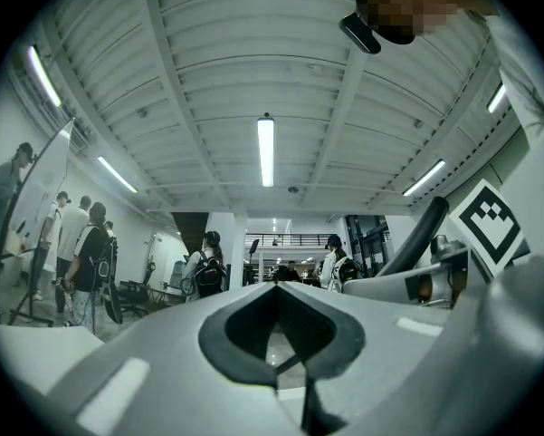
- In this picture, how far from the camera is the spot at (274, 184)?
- 2.73 metres.
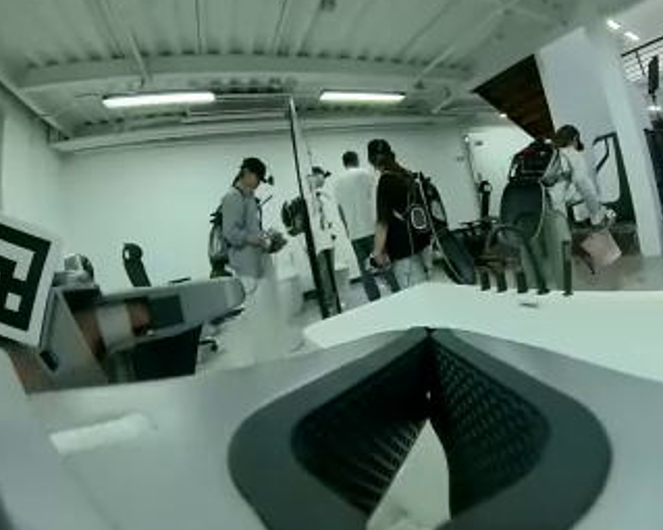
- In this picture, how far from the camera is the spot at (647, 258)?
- 1.98 metres.
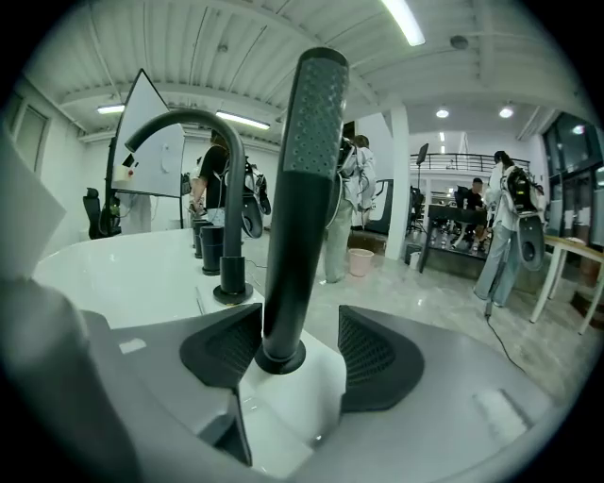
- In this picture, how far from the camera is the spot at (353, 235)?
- 2.55 metres.
